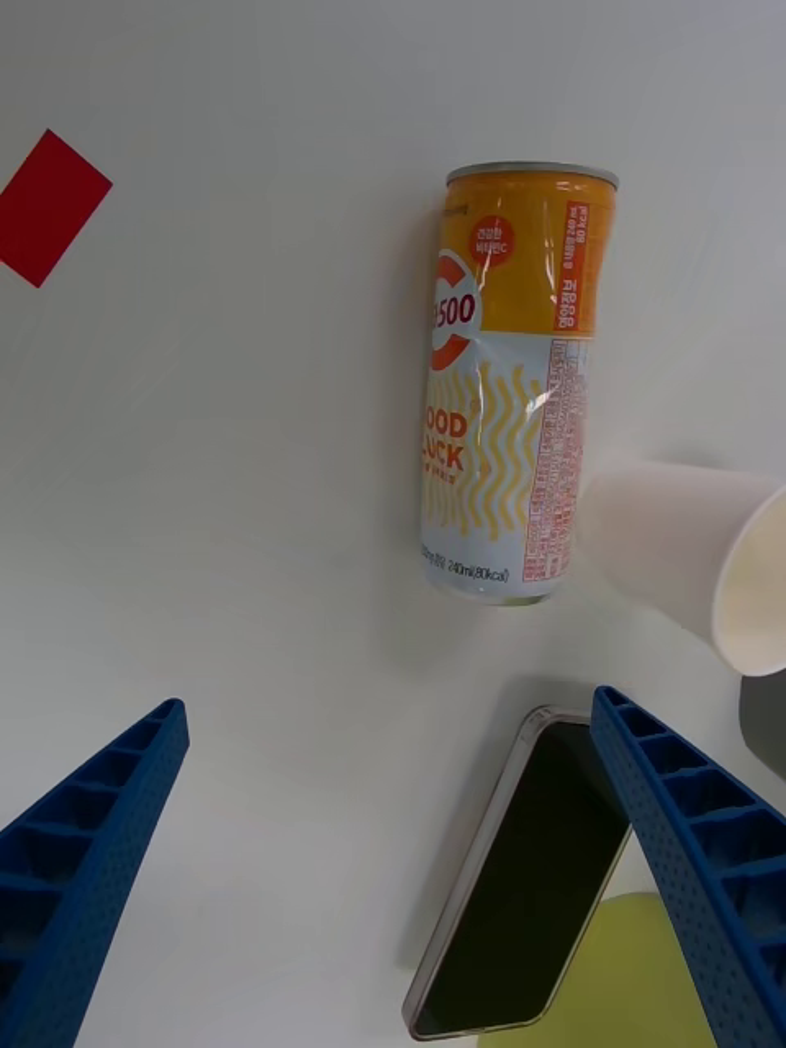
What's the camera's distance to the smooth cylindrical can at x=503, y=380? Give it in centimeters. approx. 19 cm
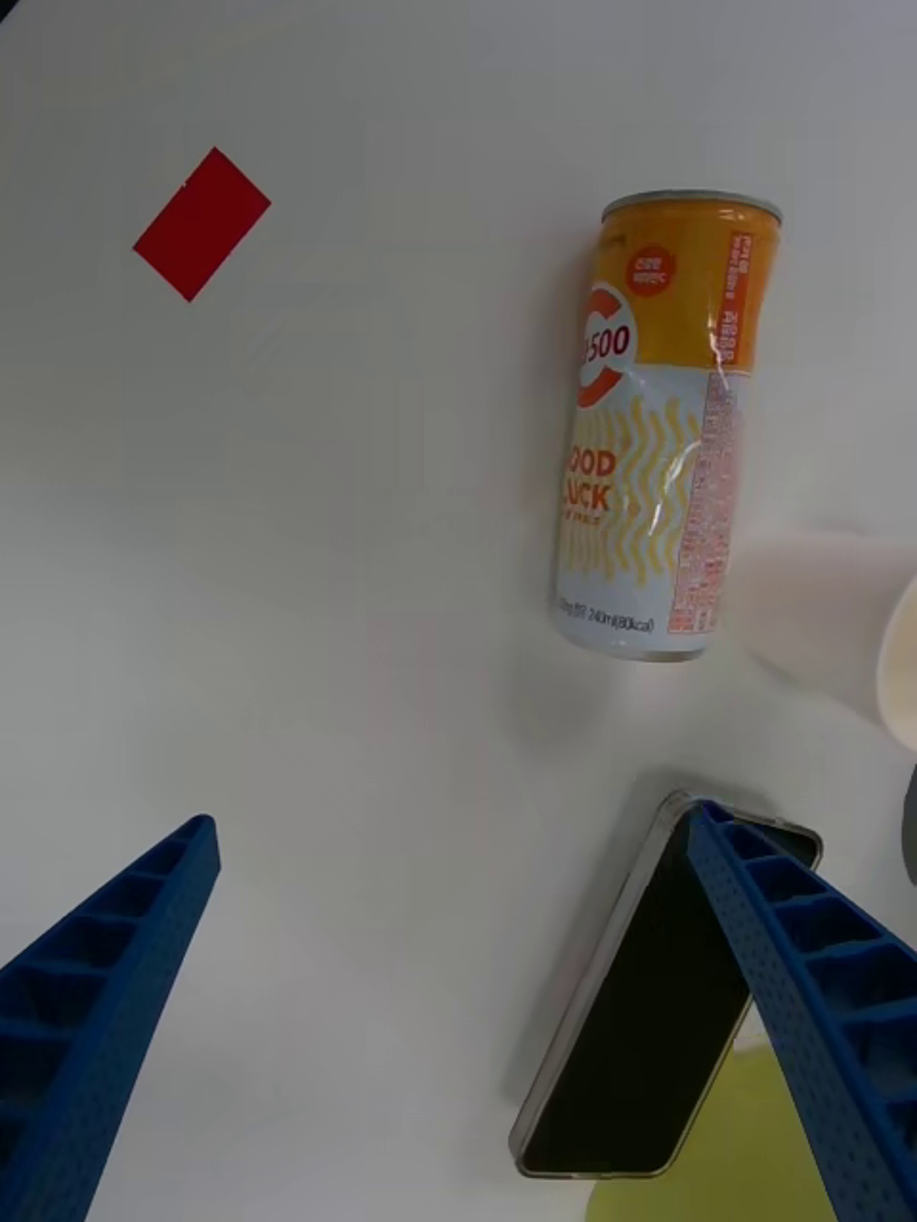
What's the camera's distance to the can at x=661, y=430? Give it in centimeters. approx. 21 cm
